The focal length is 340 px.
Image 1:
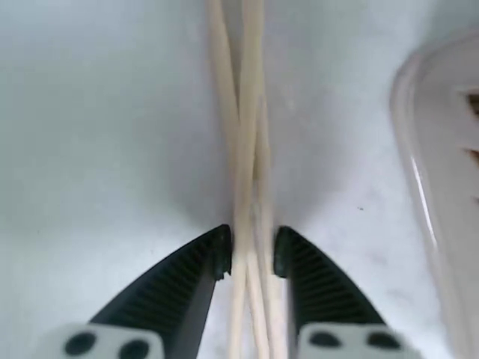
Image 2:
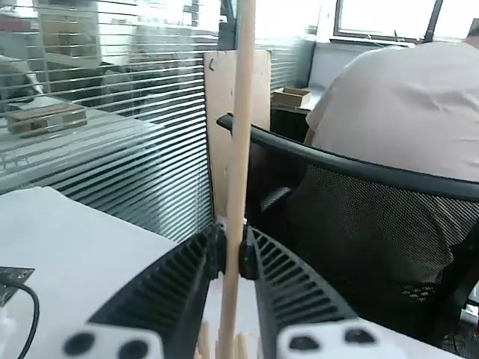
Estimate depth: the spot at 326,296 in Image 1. About 9 centimeters.
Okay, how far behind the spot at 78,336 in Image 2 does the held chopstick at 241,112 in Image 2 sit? The gap is 5 centimeters.
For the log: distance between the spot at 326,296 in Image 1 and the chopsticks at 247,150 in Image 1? Roughly 6 centimeters in a straight line.
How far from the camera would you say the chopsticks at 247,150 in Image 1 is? The depth is 13 centimeters.
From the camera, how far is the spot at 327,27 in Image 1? Close to 12 centimeters.
